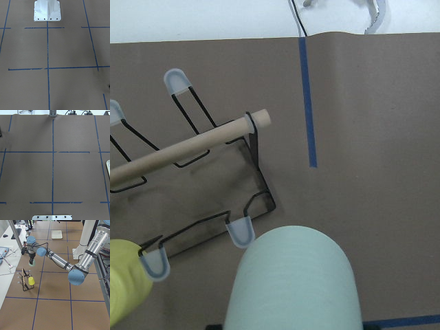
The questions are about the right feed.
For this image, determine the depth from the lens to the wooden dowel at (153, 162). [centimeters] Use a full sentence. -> From where the picture was taken, the wooden dowel at (153, 162) is about 24.1 centimeters away.
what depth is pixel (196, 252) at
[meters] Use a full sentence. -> Pixel (196, 252) lies at roughly 0.401 meters from the camera.
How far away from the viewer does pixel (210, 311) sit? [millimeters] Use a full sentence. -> Pixel (210, 311) is at a depth of 389 millimeters.
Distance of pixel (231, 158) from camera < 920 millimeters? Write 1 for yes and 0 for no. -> 1
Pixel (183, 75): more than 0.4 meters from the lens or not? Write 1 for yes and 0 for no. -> 0
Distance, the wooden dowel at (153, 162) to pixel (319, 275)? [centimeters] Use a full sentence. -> The wooden dowel at (153, 162) and pixel (319, 275) sit about 15.9 centimeters from each other.
